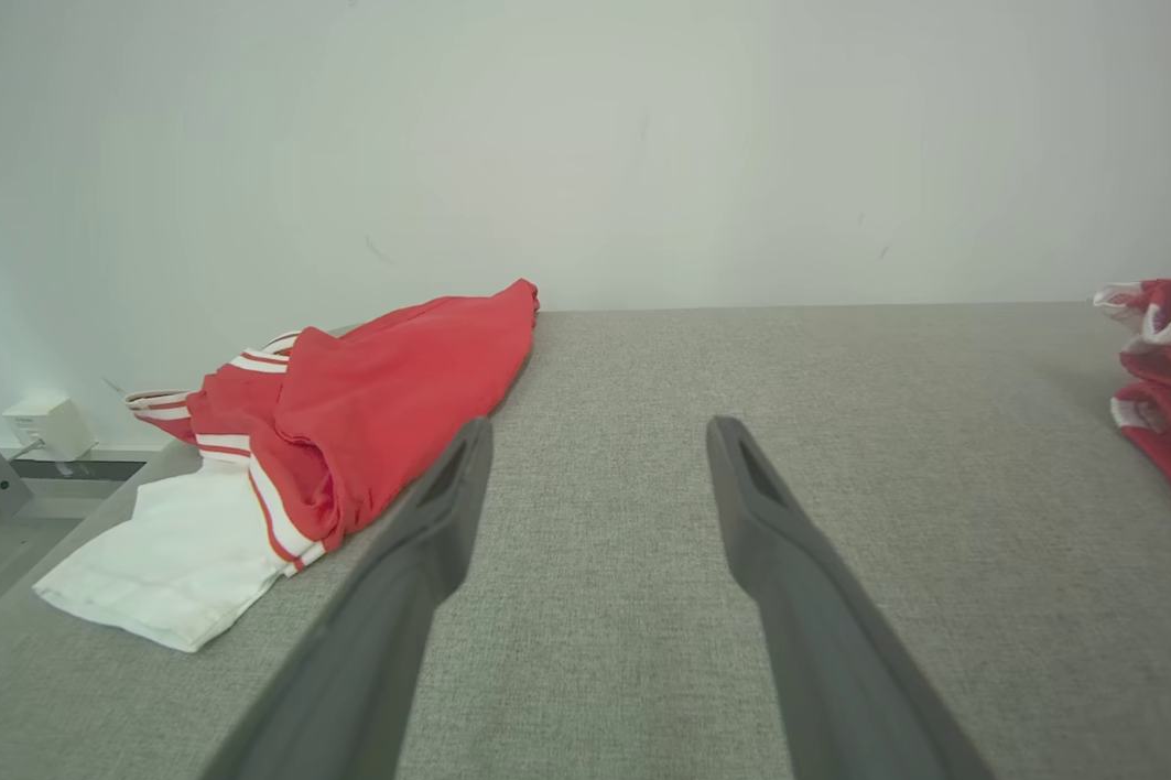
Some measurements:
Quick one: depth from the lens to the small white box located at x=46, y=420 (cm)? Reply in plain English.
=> The small white box located at x=46, y=420 has a depth from the camera of 71.2 cm.
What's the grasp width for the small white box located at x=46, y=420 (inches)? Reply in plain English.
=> To fit around the small white box located at x=46, y=420, the fingers should spread 3.5 in.
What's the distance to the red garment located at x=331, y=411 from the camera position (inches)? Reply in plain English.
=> Looking through the camera, the red garment located at x=331, y=411 is about 10.7 in away.
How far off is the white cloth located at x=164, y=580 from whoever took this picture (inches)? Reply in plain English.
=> Along the camera's viewing axis, the white cloth located at x=164, y=580 is 9.2 in out.
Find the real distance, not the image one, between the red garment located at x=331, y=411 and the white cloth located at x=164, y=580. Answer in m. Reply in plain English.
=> distance from the red garment located at x=331, y=411 to the white cloth located at x=164, y=580 is roughly 0.105 m
